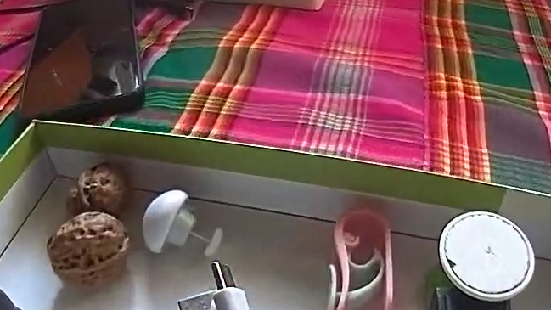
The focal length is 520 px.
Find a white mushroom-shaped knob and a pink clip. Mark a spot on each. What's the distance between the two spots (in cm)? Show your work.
White mushroom-shaped knob: at (165, 220), depth ~ 19.2 cm
Pink clip: at (360, 279), depth ~ 17.6 cm
Offset in the image plane ~ 7.2 cm
Depth offset = 19.2 - 17.6 = 1.6 cm
Straight-line distance = sqrt(offset in the image plane**2 + depth offset**2) = sqrt(7.2**2 + 1.6**2) = 7.4 cm
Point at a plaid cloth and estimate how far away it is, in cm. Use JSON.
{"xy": [356, 71], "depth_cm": 27.7}
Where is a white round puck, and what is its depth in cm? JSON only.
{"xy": [487, 254], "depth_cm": 15.3}
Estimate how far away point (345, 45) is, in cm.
30.4
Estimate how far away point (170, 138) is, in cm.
20.5
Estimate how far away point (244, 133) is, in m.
0.255
